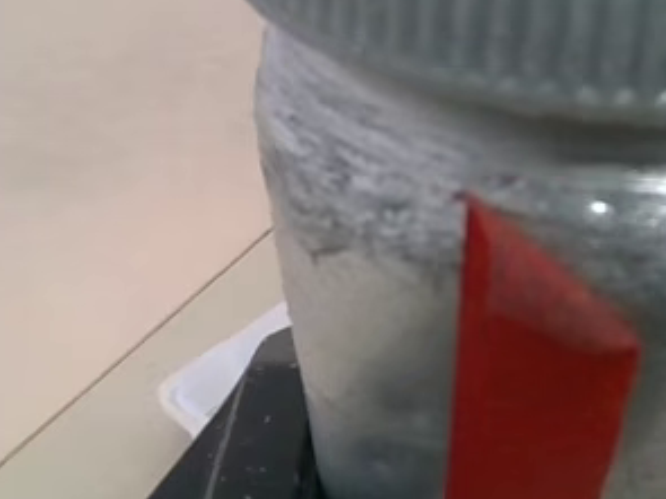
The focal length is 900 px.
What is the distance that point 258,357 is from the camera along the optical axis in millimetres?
79

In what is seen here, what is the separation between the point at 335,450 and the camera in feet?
0.208

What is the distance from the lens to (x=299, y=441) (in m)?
0.070

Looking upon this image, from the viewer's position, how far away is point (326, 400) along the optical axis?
0.062m

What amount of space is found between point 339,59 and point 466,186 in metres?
0.011

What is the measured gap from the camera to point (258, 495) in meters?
0.065

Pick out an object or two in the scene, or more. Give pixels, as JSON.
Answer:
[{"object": "jar", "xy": [594, 423]}]

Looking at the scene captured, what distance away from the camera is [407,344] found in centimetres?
5.6

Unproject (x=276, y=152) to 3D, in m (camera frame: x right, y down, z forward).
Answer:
(-0.004, -0.006, 0.060)

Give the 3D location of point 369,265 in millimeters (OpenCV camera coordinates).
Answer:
(2, 1, 57)

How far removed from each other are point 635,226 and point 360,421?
0.074 feet

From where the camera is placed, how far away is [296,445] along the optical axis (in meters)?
0.069

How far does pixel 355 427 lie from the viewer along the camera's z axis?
0.060 m
